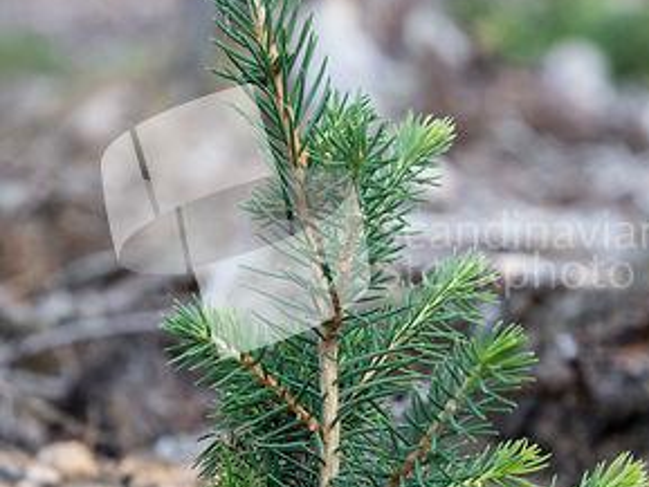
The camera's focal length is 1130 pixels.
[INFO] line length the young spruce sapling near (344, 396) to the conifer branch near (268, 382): 0.9 inches
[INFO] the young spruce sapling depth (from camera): 12.4 inches
